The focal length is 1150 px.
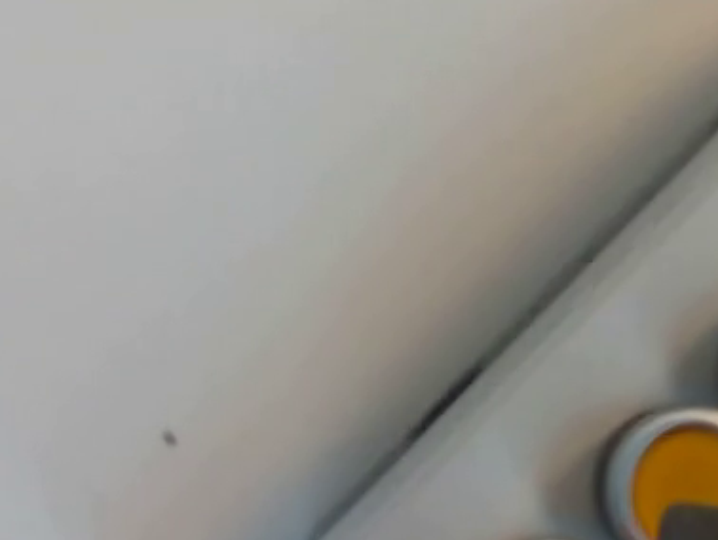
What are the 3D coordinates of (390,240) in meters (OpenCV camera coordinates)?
(0.008, -0.007, 0.285)

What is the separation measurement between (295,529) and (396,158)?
0.095 metres

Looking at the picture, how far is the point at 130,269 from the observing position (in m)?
0.286

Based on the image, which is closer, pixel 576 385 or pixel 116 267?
pixel 576 385

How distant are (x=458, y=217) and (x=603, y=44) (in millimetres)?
54

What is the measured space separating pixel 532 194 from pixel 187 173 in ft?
0.278

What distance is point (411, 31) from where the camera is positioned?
0.284 metres

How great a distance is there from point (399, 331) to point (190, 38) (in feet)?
0.287

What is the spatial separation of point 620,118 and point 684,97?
0.052 feet

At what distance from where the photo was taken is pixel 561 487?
8.34 inches

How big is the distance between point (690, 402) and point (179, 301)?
12.9 cm

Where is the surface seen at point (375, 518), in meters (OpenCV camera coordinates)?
(0.003, 0.046, 0.214)

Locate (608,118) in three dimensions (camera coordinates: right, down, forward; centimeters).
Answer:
(6.0, -3.6, 28.6)

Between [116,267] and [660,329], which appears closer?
[660,329]

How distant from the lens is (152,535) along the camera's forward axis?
11.23 inches

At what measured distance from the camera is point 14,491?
0.286 m

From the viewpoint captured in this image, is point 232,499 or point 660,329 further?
point 232,499

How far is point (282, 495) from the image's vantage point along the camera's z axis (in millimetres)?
285

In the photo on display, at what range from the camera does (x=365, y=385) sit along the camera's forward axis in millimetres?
284

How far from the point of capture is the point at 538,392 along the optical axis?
8.35 inches

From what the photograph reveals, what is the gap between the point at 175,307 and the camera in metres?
0.286
